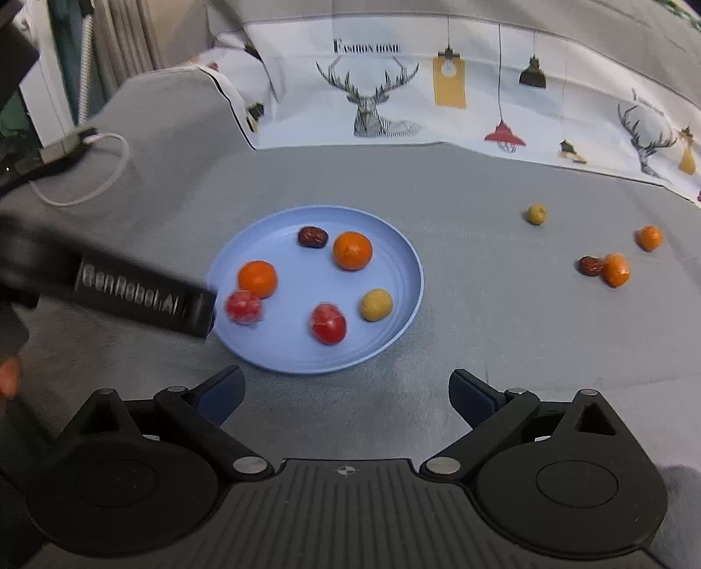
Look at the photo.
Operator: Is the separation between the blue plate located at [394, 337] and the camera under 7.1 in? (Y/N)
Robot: N
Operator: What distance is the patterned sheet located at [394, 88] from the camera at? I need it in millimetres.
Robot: 526 mm
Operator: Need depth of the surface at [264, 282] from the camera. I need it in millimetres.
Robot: 292 mm
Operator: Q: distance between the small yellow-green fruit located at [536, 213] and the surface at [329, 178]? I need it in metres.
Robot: 0.283 m
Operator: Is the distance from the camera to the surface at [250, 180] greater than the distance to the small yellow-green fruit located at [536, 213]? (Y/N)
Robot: Y
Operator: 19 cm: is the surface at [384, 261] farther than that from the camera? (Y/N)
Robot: Y
